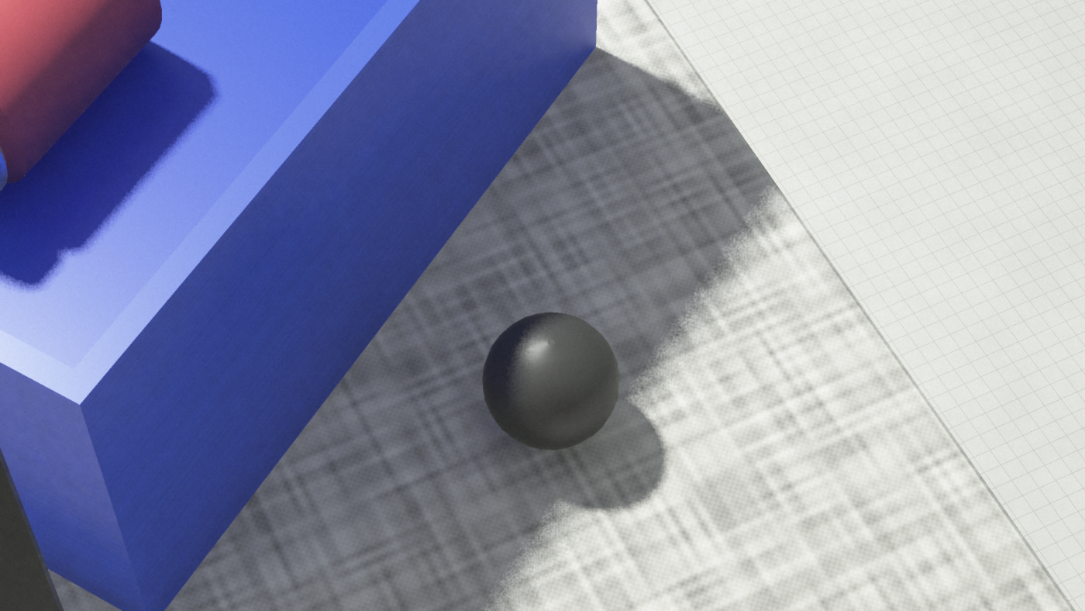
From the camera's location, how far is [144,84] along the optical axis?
0.749 m

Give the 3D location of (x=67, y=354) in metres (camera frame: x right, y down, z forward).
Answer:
(-0.149, 0.015, 0.685)

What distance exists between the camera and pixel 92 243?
0.709 m

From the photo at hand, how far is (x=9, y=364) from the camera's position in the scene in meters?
0.542

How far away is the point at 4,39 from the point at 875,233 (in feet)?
2.918

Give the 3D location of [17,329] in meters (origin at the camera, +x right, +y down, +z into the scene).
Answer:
(-0.166, 0.008, 0.690)

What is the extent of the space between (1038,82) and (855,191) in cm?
16.9

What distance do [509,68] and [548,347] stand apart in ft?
0.346

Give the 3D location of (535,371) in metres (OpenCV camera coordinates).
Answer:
(-0.002, 0.019, 0.638)

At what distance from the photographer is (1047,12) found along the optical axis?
1.596 m

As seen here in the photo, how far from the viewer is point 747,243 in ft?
2.339

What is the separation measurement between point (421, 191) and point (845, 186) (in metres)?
0.866

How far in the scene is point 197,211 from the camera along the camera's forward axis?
717 mm

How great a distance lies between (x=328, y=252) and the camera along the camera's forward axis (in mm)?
631

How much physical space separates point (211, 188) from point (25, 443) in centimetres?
16.7

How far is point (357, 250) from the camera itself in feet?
2.132

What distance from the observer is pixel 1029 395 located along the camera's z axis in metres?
1.406

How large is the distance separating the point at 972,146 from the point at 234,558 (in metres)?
0.978

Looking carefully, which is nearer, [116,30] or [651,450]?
[651,450]
